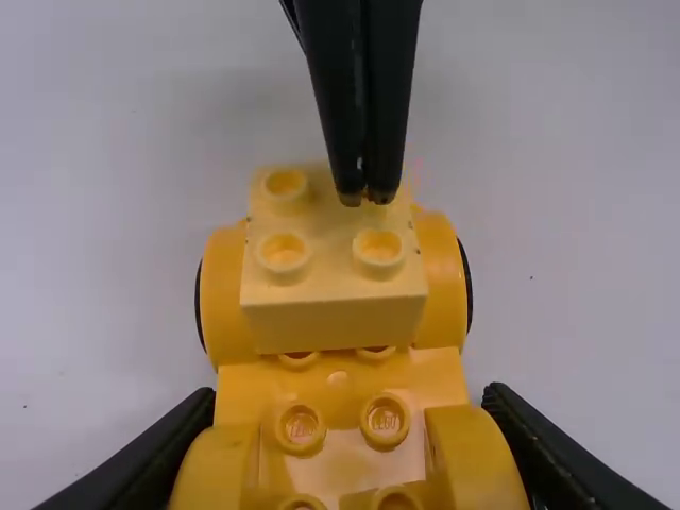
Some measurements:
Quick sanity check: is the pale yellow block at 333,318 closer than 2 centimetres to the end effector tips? Nope
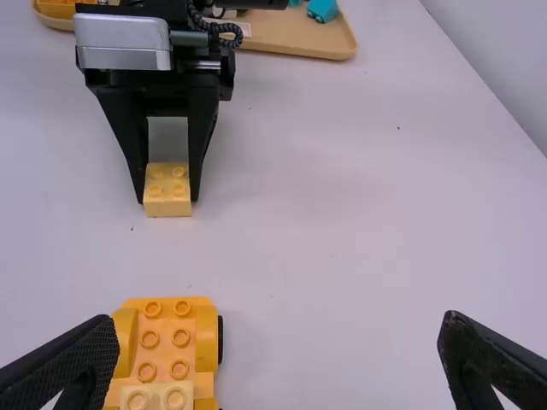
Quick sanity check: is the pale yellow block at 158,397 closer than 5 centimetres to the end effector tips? Nope
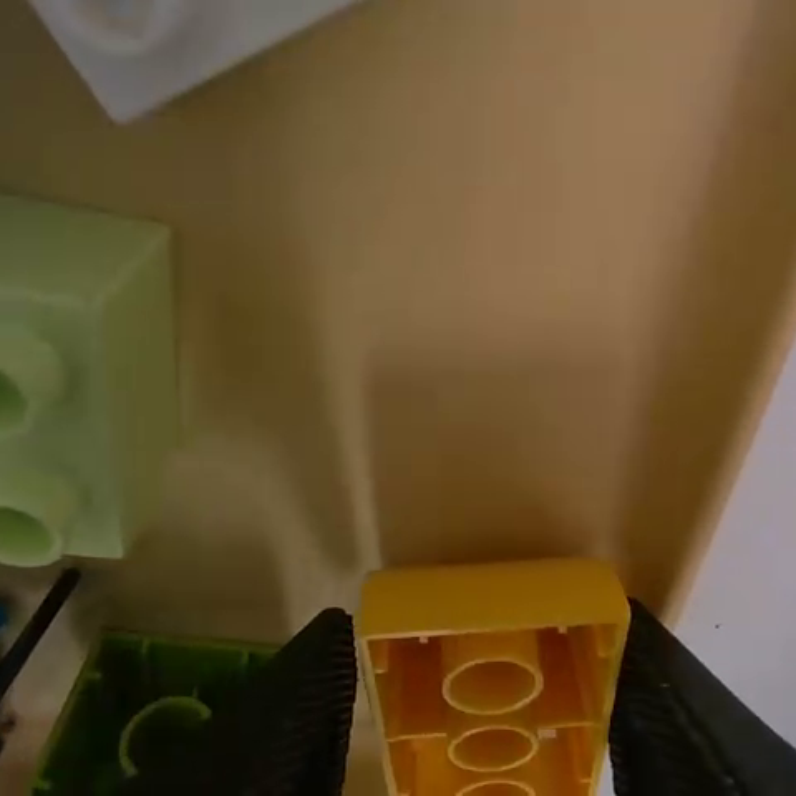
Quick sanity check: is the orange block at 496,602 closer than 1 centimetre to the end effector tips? Nope
